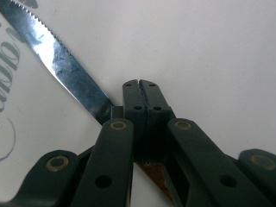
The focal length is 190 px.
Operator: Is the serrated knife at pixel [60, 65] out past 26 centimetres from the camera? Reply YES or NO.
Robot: NO
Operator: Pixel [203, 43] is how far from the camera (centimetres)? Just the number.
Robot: 11.7
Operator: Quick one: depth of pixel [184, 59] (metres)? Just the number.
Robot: 0.116
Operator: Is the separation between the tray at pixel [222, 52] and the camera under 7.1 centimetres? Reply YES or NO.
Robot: NO
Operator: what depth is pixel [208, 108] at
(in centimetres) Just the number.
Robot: 12.0
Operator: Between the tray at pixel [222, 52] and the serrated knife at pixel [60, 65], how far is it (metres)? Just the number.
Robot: 0.099
